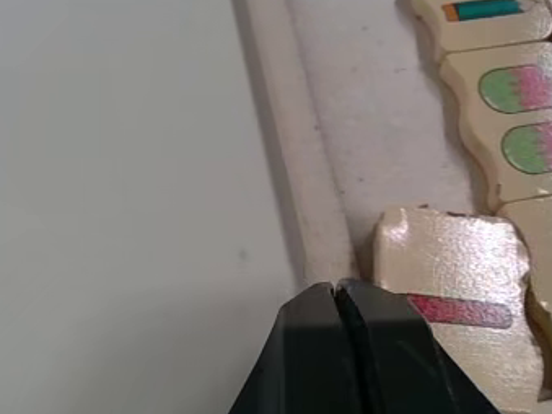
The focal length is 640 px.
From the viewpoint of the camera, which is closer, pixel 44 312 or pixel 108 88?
pixel 44 312

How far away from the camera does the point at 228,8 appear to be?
0.145m

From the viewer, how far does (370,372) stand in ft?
0.238

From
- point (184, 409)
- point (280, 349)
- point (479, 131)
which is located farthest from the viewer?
point (479, 131)

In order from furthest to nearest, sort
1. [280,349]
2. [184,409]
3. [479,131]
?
[479,131]
[184,409]
[280,349]

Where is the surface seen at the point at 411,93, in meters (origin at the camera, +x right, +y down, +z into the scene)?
(0.028, -0.024, 0.135)

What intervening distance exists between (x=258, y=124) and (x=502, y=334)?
0.203ft

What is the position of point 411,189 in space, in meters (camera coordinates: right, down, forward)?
(0.026, -0.003, 0.126)

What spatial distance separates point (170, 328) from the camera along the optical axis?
0.373ft

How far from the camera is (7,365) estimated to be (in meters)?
0.109

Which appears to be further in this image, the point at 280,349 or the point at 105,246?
the point at 105,246

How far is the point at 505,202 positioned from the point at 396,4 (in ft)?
0.174

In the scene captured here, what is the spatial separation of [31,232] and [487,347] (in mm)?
86

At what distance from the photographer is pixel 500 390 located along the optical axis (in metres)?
0.106

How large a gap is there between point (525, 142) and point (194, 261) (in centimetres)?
6.9

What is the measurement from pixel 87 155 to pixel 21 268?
2.6 cm

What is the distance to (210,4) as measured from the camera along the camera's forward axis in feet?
0.478

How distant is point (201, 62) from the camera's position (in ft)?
0.455

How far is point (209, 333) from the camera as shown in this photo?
4.47 inches

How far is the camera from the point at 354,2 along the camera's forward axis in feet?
0.477

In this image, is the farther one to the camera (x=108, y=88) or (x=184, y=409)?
(x=108, y=88)

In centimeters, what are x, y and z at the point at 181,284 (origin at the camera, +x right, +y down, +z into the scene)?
(-1.7, 1.4, 11.7)

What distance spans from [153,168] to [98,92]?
2.2cm
